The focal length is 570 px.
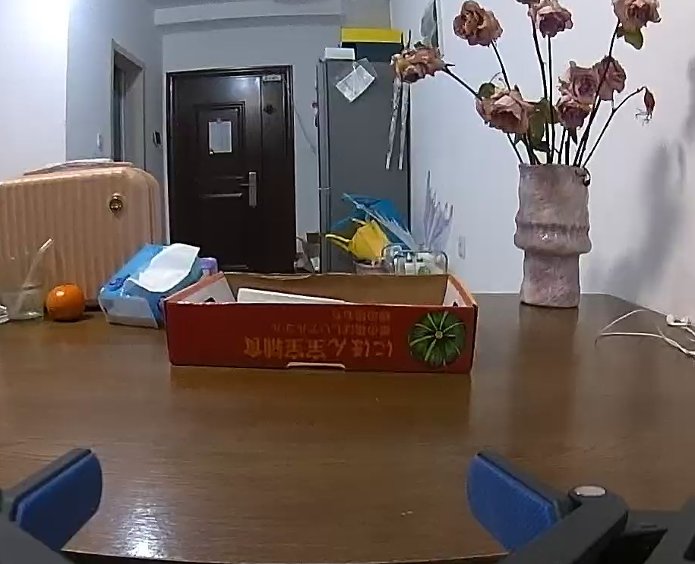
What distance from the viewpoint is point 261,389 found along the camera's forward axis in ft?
1.725

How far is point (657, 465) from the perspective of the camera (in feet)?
1.177

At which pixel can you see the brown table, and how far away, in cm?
(285, 442), 41.4 cm

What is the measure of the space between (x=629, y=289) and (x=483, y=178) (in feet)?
3.640

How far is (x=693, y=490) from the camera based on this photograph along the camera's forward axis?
0.316 m

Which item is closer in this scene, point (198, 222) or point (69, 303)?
point (69, 303)

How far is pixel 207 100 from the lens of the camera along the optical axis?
5020 millimetres

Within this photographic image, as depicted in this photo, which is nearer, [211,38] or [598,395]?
[598,395]

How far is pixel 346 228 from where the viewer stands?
3.367m

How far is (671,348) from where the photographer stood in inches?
26.51

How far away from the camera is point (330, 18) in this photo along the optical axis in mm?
4867

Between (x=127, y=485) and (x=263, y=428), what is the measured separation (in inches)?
5.12

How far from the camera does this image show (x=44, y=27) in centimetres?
273.1

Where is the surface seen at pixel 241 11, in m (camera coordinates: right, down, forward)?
(-0.899, -2.477, 4.672)

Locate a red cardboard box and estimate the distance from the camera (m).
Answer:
[323, 340], 0.578 m

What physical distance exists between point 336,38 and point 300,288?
188.03 inches

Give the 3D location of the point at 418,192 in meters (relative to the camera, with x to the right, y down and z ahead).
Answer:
(0.412, -0.518, 3.237)

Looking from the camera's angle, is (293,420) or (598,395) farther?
(598,395)

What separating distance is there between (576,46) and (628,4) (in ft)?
1.766

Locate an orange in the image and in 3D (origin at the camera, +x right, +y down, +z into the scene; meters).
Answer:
[65, 300], at (-0.437, 0.025, 0.804)
